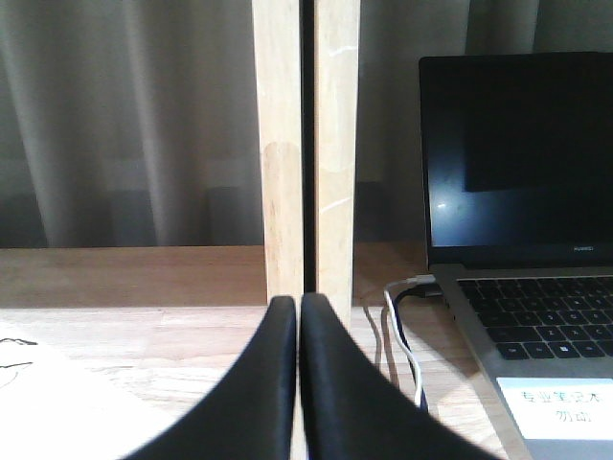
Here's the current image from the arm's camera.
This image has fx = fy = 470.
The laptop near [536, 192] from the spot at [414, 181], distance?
14.4 cm
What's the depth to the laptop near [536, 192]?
46.3 cm
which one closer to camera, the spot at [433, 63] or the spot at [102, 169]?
the spot at [433, 63]
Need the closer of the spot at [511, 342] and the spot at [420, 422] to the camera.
the spot at [420, 422]
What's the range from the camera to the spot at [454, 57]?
47.9 cm
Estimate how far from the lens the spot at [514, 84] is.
46.7 cm
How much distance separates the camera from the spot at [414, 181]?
57.3 cm
